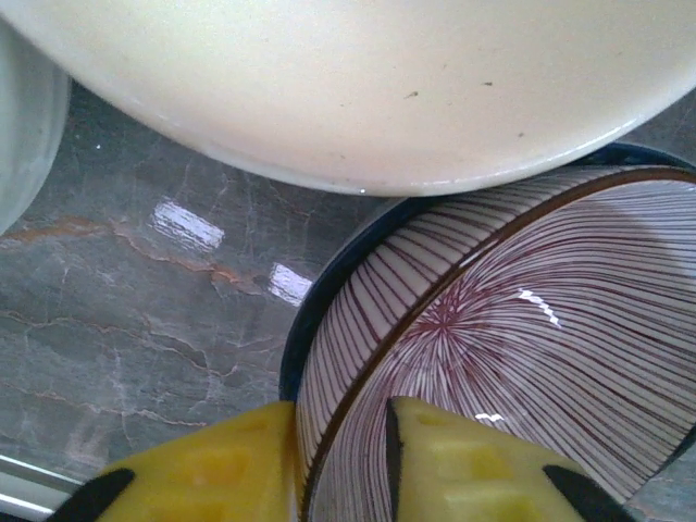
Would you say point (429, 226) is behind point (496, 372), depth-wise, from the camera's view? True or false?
false
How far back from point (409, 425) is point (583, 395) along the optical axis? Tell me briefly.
The depth gap between point (409, 425) and the farther point (583, 395) is 5.5 centimetres.
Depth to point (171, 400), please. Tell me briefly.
Relative to the camera, point (171, 400) sits at a depth of 17.0 centimetres.
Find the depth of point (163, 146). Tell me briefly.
Looking through the camera, point (163, 146) is about 12.9 centimetres away.
